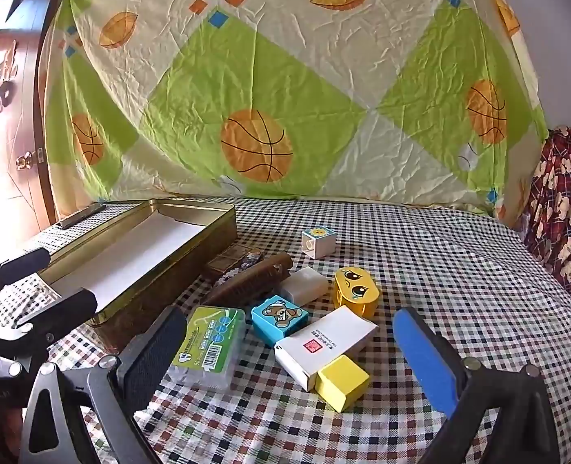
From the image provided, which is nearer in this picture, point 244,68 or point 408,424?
point 408,424

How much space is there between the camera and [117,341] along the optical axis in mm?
175

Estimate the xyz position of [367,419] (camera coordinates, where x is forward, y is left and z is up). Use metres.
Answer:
(0.134, -0.058, -0.132)

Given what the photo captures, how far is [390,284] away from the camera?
11.17 inches

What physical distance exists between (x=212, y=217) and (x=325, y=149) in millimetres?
263

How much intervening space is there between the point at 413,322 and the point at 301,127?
464 mm

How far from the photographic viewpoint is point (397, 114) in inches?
17.46

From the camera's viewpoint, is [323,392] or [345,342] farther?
[345,342]

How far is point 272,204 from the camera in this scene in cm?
55.3

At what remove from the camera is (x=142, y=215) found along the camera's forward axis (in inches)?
16.71

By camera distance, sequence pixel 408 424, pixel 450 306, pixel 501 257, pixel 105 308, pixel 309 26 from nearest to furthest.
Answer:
pixel 408 424 < pixel 105 308 < pixel 450 306 < pixel 501 257 < pixel 309 26

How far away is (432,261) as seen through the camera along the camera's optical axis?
1.074 ft

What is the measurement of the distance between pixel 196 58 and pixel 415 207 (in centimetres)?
59.6

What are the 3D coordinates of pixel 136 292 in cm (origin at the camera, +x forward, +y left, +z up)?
(20.0, 14.0, -5.6)

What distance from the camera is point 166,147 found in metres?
0.53

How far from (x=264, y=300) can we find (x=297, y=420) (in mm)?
140

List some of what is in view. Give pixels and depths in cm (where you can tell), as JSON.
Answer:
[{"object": "green-labelled clear case", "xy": [211, 343]}, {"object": "white sun cube", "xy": [319, 241], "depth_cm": 33.5}]

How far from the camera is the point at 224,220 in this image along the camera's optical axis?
1.176 feet
